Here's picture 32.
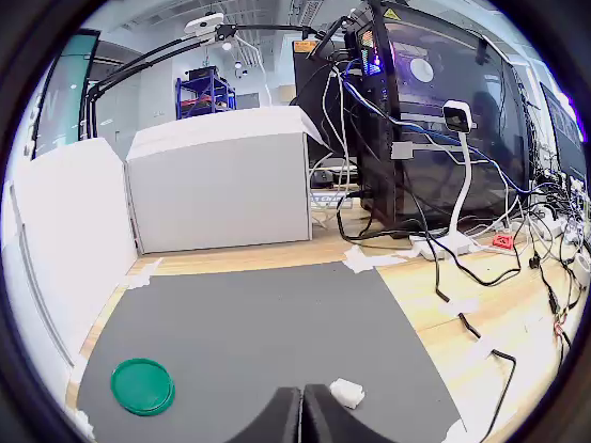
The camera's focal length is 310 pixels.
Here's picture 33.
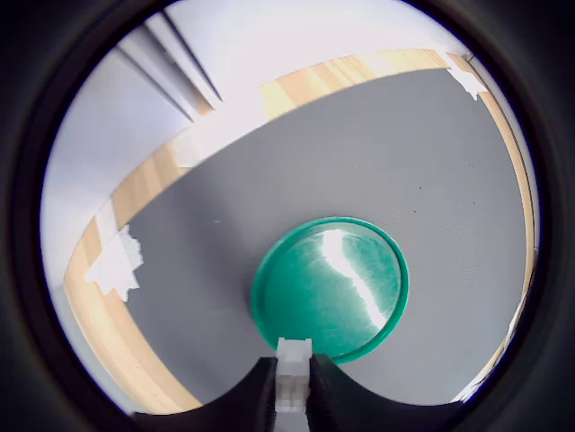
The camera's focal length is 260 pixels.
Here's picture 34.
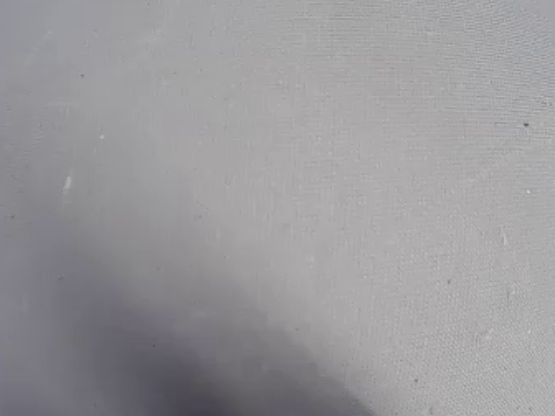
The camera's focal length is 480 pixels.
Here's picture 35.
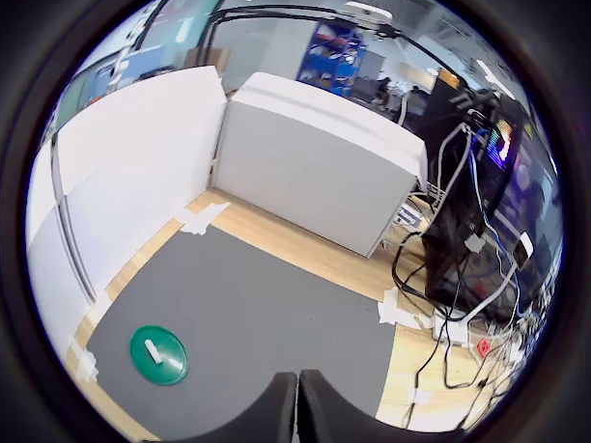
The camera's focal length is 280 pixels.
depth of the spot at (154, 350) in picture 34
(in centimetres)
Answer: 8.2 centimetres
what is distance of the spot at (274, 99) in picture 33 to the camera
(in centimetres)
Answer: 13.6 centimetres
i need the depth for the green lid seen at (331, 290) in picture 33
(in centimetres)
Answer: 12.8 centimetres
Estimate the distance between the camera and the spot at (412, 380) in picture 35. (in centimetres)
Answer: 29.7 centimetres
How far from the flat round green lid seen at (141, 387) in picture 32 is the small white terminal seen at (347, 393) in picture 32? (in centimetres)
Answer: 19.8 centimetres
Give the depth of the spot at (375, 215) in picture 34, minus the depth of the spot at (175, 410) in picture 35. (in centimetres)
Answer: -10.3 centimetres
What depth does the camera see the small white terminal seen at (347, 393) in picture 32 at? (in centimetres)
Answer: 19.4 centimetres
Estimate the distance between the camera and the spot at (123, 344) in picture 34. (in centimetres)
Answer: 8.2 centimetres
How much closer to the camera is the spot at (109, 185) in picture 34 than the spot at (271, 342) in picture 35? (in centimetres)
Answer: 23.2 centimetres
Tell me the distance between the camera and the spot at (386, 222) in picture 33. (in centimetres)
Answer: 13.1 centimetres
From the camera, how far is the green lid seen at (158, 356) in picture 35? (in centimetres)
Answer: 23.9 centimetres
